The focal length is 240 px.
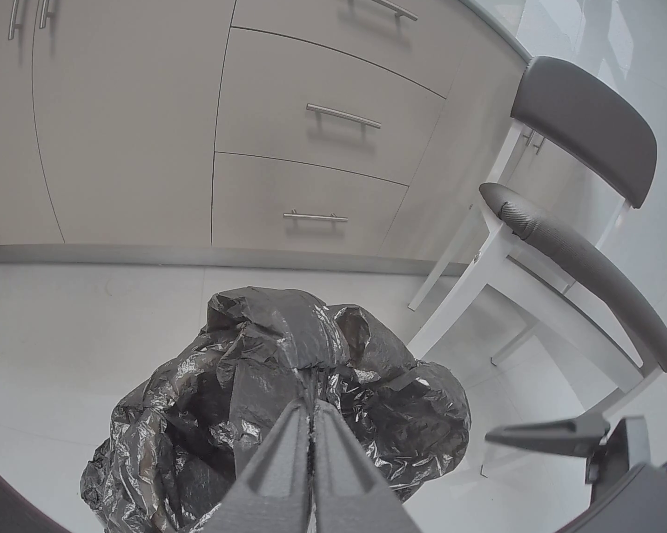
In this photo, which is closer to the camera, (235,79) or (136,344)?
(235,79)

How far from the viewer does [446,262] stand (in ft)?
2.10

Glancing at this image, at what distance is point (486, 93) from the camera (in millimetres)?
461

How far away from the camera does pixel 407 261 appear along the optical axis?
2.813 feet

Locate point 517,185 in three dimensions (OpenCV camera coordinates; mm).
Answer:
(628, -275, 691)

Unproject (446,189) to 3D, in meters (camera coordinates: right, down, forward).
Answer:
(0.315, -0.213, 0.629)

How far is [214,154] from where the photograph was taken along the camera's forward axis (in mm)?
397

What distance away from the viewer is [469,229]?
568 mm

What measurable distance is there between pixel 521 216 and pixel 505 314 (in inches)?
37.94

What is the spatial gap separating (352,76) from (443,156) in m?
0.30

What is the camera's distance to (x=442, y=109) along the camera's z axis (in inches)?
18.45

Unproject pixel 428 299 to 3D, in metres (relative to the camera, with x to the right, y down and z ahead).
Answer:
(0.339, 0.115, 0.827)

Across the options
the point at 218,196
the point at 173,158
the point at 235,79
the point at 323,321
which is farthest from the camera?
the point at 218,196

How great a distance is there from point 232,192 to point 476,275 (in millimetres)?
454

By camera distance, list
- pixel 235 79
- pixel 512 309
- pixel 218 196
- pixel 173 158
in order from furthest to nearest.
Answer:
1. pixel 512 309
2. pixel 218 196
3. pixel 173 158
4. pixel 235 79

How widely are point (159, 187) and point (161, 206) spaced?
0.04 metres

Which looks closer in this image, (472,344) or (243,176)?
(243,176)

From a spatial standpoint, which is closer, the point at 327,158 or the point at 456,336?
the point at 327,158

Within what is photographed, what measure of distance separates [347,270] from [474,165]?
19.86 inches

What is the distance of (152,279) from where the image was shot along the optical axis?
20.41 inches

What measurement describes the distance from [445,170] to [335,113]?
1.133 ft

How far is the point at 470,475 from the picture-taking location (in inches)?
14.64

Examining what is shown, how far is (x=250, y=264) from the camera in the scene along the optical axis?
0.67 metres
